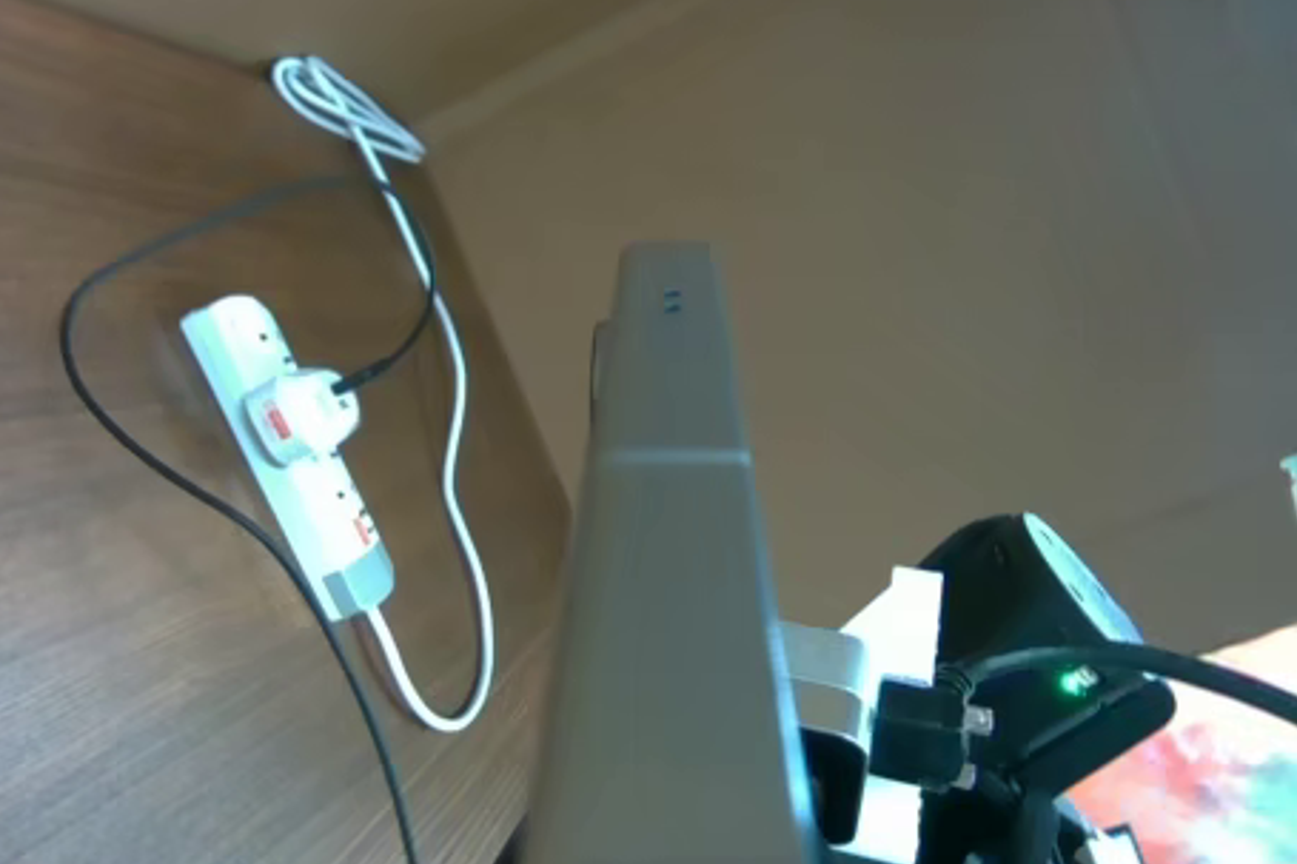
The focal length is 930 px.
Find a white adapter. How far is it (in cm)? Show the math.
Position in the image: (286, 414)
Edges: (236, 297), (382, 600)
Size in the image = √((382 - 236)² + (600 - 297)²) = 336 px
Physical size ≈ 20.0 cm
Depth = focal length · physical size / size in the image = 930 · 20.0 / 336 = 55.4 cm
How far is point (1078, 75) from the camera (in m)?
0.773
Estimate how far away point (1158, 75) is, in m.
0.761
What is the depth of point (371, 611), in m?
0.586
